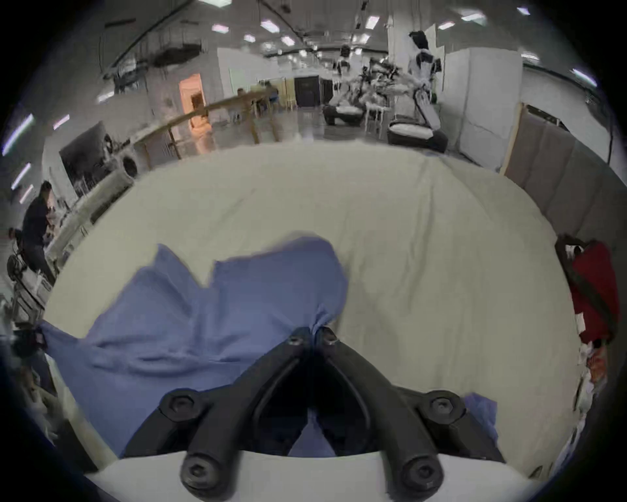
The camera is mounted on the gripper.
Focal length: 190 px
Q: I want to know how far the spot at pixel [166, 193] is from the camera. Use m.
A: 0.497 m.
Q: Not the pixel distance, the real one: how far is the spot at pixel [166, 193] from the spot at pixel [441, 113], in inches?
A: 157.2 in.
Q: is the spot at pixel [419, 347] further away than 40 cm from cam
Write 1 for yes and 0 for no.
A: 0
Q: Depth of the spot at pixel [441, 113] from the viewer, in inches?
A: 86.0 in.
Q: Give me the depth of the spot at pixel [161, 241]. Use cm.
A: 31.5 cm.
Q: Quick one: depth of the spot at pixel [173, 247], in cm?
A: 29.6 cm.
